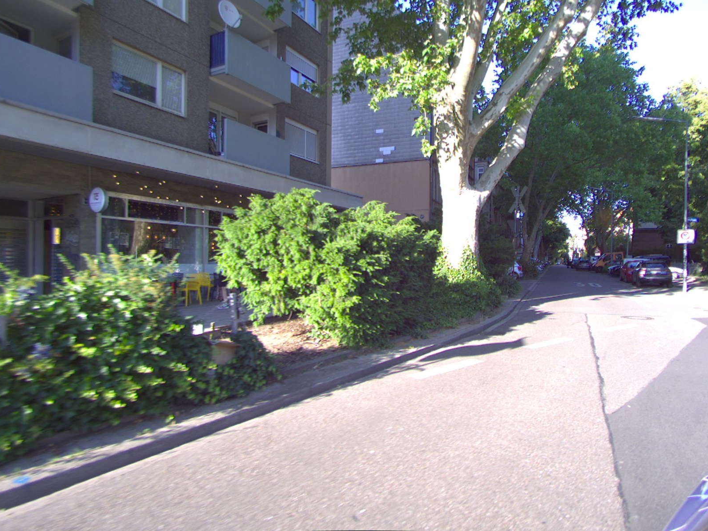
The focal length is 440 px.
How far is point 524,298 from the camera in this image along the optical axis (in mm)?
16167

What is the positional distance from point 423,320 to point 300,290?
2797 mm

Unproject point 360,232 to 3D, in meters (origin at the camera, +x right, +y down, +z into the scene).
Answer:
(0.11, -0.52, 7.08)

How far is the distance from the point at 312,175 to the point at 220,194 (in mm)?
5204

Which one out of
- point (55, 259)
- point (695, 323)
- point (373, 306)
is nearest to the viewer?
point (373, 306)

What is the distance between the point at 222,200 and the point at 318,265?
369 inches

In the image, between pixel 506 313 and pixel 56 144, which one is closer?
pixel 56 144

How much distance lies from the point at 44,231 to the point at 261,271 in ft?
29.9

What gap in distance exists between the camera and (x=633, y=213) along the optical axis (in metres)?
43.7

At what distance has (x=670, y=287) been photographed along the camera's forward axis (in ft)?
74.4

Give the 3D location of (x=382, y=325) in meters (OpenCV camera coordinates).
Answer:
(0.44, 0.90, 6.78)

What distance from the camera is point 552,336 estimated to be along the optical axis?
333 inches

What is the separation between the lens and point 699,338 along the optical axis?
26.4 feet

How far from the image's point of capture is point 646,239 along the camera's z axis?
245 feet

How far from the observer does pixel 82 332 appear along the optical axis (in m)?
3.65

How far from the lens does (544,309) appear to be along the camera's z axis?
41.4 ft

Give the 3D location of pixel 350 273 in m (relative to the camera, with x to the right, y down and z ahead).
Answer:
(-0.05, 0.11, 6.49)

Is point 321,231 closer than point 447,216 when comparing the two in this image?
Yes

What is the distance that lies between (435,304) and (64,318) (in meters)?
8.14

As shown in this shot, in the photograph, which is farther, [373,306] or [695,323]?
[695,323]

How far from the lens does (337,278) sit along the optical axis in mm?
6230

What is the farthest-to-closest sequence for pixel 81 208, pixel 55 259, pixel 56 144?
1. pixel 55 259
2. pixel 81 208
3. pixel 56 144

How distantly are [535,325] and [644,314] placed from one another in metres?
4.02
